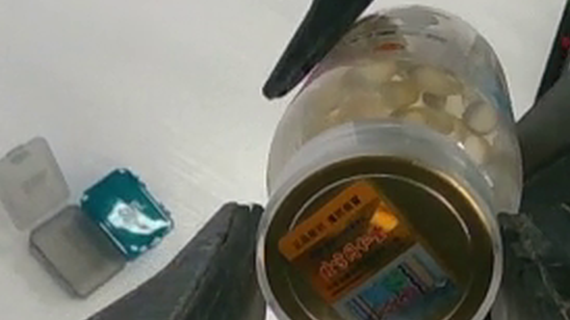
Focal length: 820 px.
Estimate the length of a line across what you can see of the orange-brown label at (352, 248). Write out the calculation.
Real size ~ 1.5 cm
Edges: (320, 206), (372, 274)
Apparent size = sqrt((372 - 320)**2 + (274 - 206)**2) = 86 px
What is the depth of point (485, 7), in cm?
57.1
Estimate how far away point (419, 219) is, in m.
0.132
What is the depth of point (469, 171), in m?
0.139
